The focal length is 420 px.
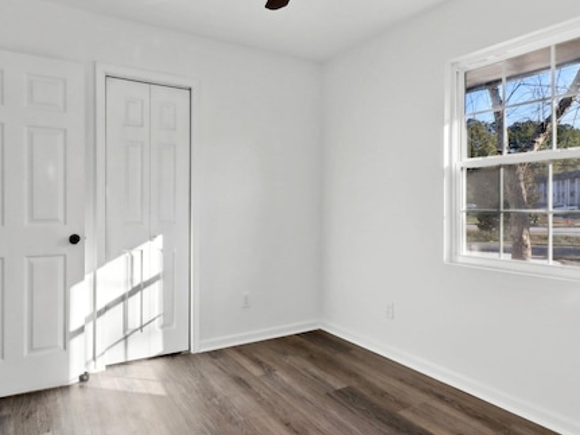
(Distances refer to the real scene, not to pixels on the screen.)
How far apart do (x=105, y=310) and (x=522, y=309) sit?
2754mm

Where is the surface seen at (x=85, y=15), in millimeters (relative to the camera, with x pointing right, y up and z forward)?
(-1429, 1405, 2874)

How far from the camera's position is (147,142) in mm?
3146

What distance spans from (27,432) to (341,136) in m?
3.12

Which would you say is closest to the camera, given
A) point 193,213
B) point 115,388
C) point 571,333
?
point 571,333

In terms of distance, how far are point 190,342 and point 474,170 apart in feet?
8.19

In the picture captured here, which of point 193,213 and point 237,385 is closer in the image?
point 237,385

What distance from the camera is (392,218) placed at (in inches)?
131

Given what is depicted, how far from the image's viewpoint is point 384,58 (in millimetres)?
3383

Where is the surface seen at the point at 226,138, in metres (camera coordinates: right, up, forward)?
(-0.54, 0.67, 3.52)

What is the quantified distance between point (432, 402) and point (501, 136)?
1723 mm

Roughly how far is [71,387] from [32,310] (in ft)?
1.88

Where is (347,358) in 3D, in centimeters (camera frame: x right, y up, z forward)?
(45, -110, 329)

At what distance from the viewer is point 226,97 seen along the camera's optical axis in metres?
3.52

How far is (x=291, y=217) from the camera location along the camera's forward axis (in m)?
3.91

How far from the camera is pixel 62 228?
2693 mm

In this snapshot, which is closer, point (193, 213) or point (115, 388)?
point (115, 388)

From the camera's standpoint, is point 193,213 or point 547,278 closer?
point 547,278

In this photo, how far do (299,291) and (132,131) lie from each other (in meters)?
2.04

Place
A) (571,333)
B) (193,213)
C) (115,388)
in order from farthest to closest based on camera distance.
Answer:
(193,213)
(115,388)
(571,333)

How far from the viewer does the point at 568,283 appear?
2.30 m

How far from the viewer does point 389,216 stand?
3346 mm

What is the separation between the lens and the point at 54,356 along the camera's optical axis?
2.68 metres
